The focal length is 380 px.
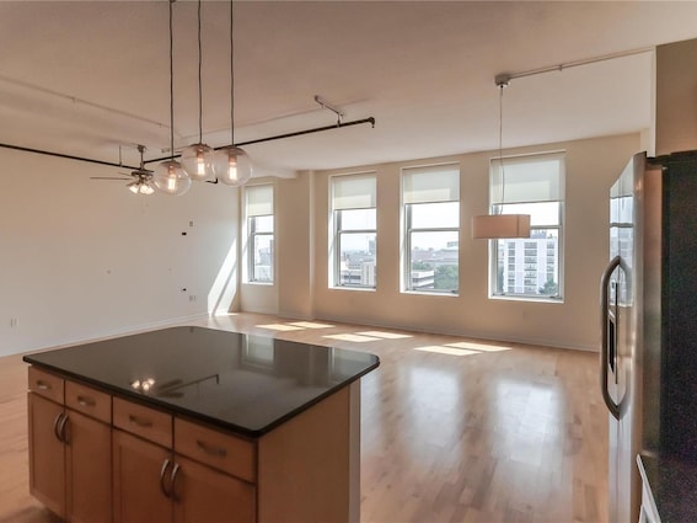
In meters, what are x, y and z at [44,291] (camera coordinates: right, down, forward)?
(-4.47, 0.43, 5.56)

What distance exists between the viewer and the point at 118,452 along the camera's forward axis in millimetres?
1603

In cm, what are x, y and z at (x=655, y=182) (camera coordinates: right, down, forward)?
(96, -24, 119)

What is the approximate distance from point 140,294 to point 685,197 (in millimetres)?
7377

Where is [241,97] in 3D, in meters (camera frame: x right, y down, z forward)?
(-1.05, -1.61, 3.73)

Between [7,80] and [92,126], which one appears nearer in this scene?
[7,80]

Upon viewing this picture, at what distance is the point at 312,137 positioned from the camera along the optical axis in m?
5.17

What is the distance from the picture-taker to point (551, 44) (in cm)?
279

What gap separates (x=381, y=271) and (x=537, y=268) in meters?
2.60

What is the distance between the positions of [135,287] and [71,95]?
386 centimetres

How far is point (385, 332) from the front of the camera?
6.60m

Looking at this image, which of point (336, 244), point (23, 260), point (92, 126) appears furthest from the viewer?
point (336, 244)

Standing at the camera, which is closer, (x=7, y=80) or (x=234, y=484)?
(x=234, y=484)

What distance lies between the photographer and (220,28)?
2.58m

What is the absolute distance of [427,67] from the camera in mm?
3146

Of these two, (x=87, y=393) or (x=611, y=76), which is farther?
(x=611, y=76)

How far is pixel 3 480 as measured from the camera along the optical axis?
2393 mm

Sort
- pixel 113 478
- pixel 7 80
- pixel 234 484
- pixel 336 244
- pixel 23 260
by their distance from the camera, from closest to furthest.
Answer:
pixel 234 484 < pixel 113 478 < pixel 7 80 < pixel 23 260 < pixel 336 244

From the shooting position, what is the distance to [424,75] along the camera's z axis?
330cm

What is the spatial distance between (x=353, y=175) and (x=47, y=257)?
513 centimetres

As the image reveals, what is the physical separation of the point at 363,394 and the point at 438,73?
10.00ft

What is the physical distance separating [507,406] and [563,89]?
9.88ft

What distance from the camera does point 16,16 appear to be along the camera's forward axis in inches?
94.9
